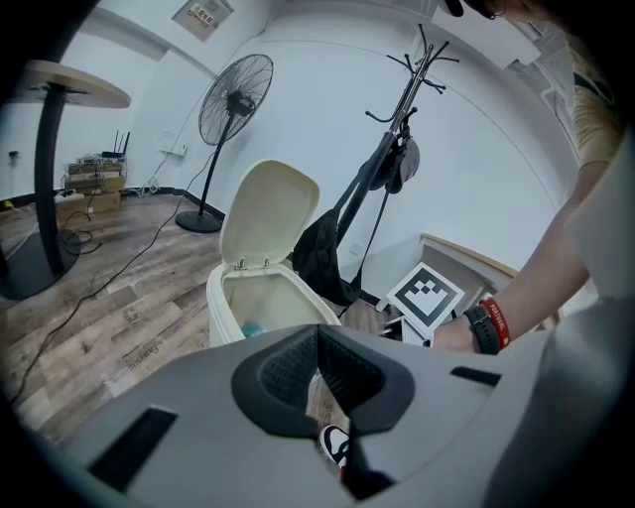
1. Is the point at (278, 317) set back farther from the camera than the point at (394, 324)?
Yes.
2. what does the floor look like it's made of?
wood or wood-look planks
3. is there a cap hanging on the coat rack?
yes, there is
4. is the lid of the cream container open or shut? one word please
open
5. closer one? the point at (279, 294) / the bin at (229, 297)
The bin at (229, 297).
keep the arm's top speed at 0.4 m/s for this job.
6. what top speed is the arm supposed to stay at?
the arm's top speed is set to 0.4 m/s.
